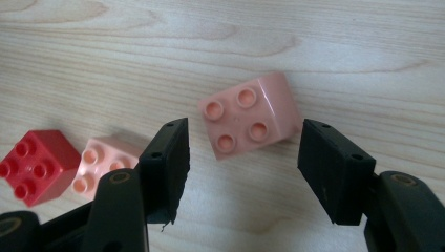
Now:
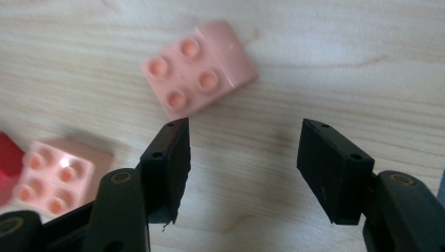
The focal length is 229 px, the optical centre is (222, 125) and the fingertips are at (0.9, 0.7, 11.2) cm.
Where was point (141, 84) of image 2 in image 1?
[183, 88]
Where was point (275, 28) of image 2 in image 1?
[312, 37]
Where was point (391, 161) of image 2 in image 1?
[434, 167]
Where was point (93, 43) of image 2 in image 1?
[141, 52]
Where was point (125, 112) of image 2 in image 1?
[168, 114]
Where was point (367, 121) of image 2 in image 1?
[407, 126]
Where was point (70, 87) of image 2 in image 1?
[119, 91]
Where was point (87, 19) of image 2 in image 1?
[137, 31]
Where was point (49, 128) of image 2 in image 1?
[99, 128]
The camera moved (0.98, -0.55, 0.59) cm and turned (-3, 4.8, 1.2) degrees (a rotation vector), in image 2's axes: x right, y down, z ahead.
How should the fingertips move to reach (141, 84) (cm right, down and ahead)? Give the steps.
Match in image 1: (183, 88)
Lens distortion: small
Without the rotation = (183, 88) rotated by (3, -4.8, -1.2) degrees = (162, 76)
Disparity in x = 162 - 141 = 21 px
Pixels from centre = 162 - 222 = -60 px
Depth = (focal length · move right - pixels from centre · move ahead) / disparity = (229 · 0.98 - (-60) · 0.59) / 21 = (224.42 - (-35.4)) / 21 = 259.82 / 21 = 12.4 cm
Right of the camera = (x - centre x) · depth / focal length = (141 - 222) · 12.4 / 229 = -4.4 cm
Down from the camera = (y - centre y) · depth / focal length = (84 - 125) · 12.4 / 229 = -2.2 cm
Offset = (right, down, depth) - fingertips = (-4.4, -2.2, 12.4) - (0.9, 0.7, 11.2) = (-5.3, -2.9, 1.2) cm
Would the fingertips close on that exact spot? no
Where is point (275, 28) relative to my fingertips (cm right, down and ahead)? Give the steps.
Match in image 1: (312, 37)
Lens distortion: small
Without the rotation = (312, 37) rotated by (3, -4.8, -1.2) degrees = (290, 24)
Disparity in x = 290 - 275 = 15 px
Pixels from centre = 290 - 222 = 68 px
Depth = (focal length · move right - pixels from centre · move ahead) / disparity = (229 · 0.98 - 68 · 0.59) / 15 = (224.42 - 40.12) / 15 = 184.3 / 15 = 12.3 cm
Right of the camera = (x - centre x) · depth / focal length = (275 - 222) · 12.3 / 229 = 2.8 cm
Down from the camera = (y - centre y) · depth / focal length = (28 - 125) · 12.3 / 229 = -5.2 cm
Offset = (right, down, depth) - fingertips = (2.8, -5.2, 12.3) - (0.9, 0.7, 11.2) = (1.9, -5.9, 1.1) cm
Would the fingertips close on that exact spot? no
